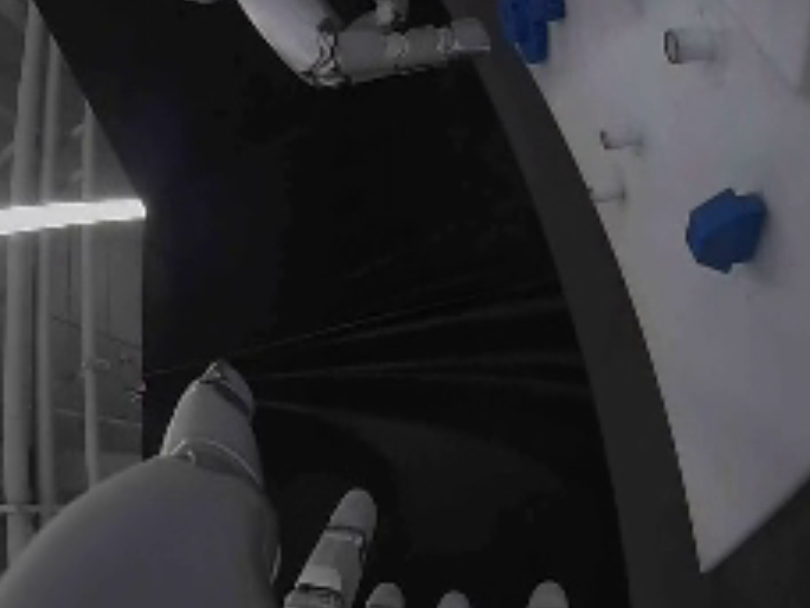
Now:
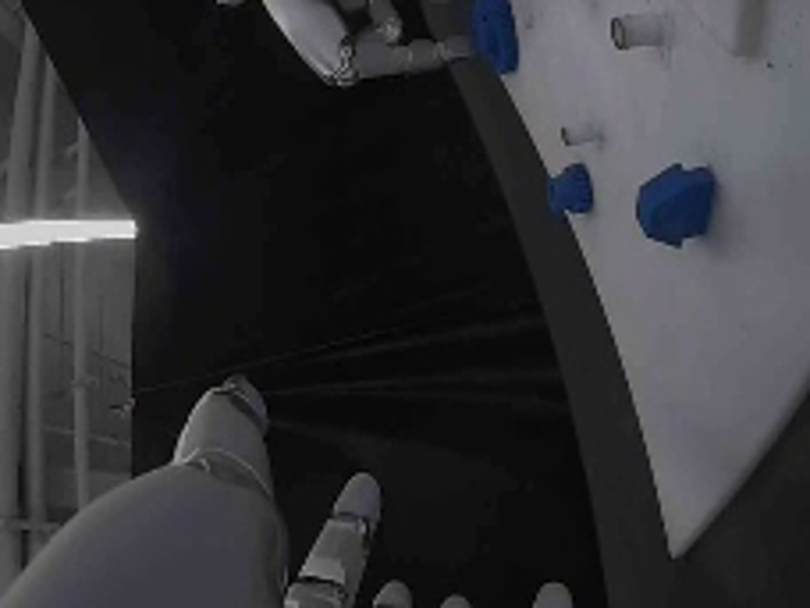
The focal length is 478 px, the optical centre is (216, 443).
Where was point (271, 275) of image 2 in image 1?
[283, 256]
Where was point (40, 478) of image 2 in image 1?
[51, 461]
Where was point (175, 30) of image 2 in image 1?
[182, 9]
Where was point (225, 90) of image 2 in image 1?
[234, 69]
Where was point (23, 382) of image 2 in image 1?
[32, 366]
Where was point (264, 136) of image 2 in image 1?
[274, 115]
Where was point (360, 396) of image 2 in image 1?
[374, 379]
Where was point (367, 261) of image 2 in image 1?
[380, 242]
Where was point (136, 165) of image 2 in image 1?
[143, 146]
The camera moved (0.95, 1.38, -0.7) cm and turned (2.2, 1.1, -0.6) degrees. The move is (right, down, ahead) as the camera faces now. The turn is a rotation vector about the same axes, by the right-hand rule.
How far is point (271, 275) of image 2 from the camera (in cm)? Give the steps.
In image 1: (283, 256)
Lens distortion: too large to triangulate
Depth by eye ≈ 134.7 cm
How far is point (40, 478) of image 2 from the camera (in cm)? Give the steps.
In image 1: (51, 461)
Lens distortion: small
With the camera's turn undone = (51, 461) rotated by (-2.2, -1.1, 0.6) degrees = (40, 478)
Parallax in x = 40 − 40 = 0 px, too small to triangulate
Depth by eye ≈ 219.9 cm
